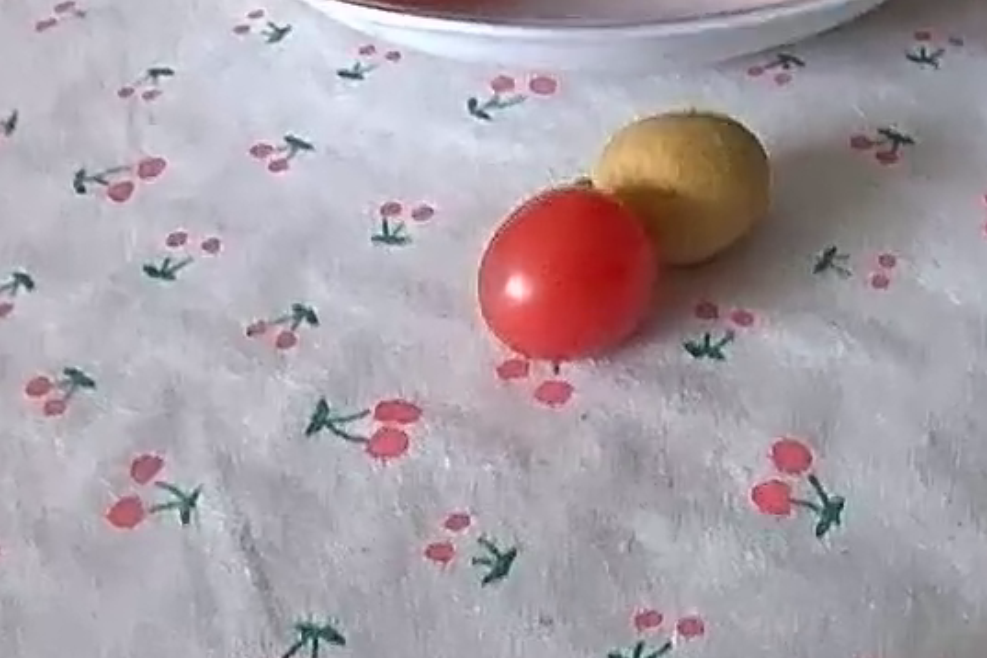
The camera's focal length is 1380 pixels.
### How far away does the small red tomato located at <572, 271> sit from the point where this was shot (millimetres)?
Looks like 208 millimetres.

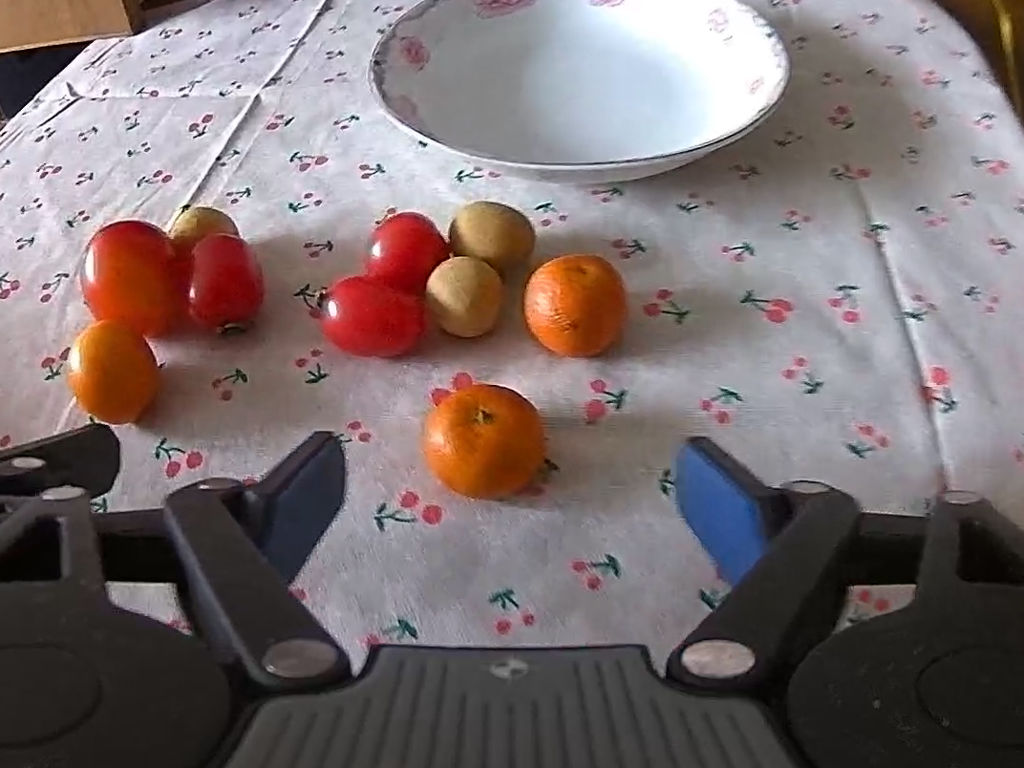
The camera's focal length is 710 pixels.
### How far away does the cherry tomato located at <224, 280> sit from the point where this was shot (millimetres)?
Looks like 230 millimetres.

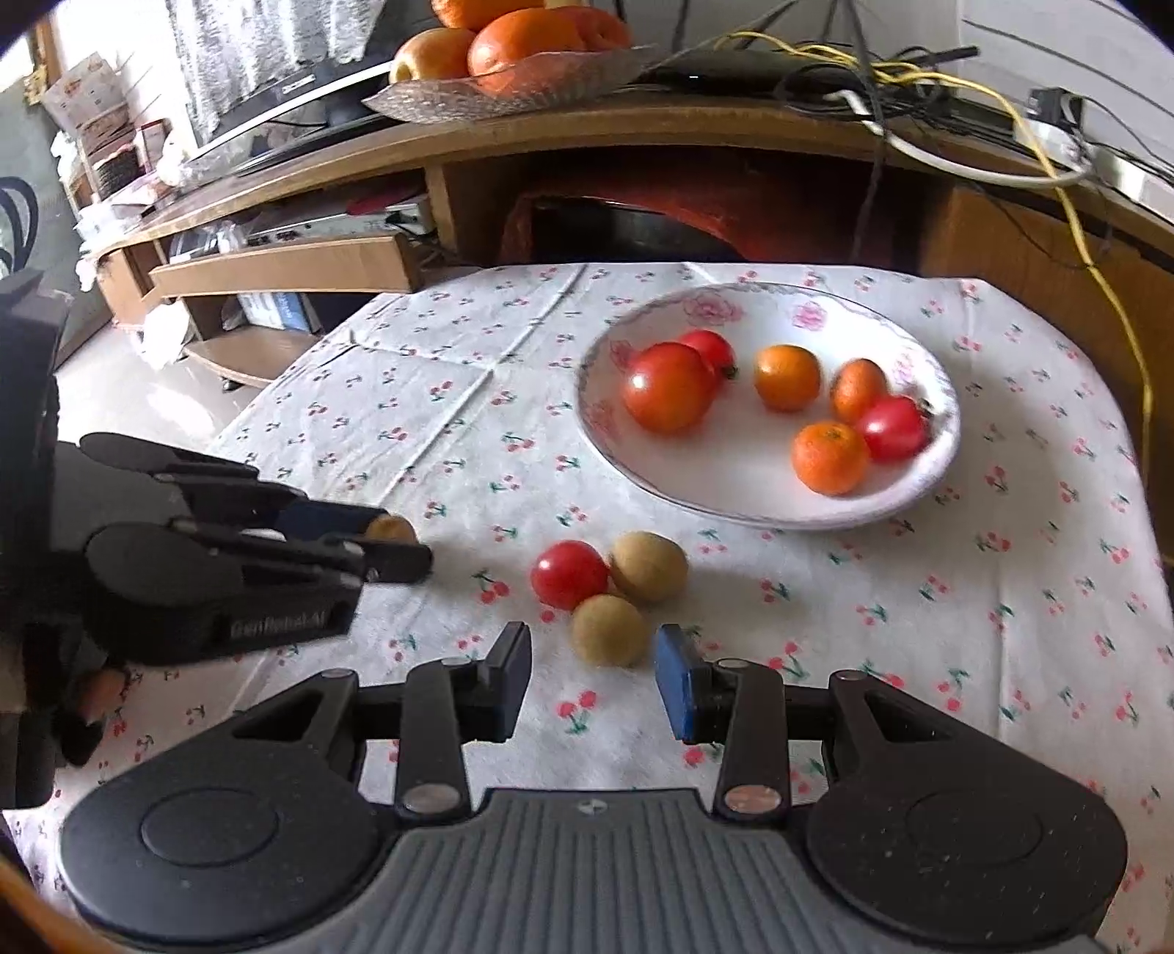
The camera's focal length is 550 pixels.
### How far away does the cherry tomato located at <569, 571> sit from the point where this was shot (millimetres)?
Looks like 199 millimetres.

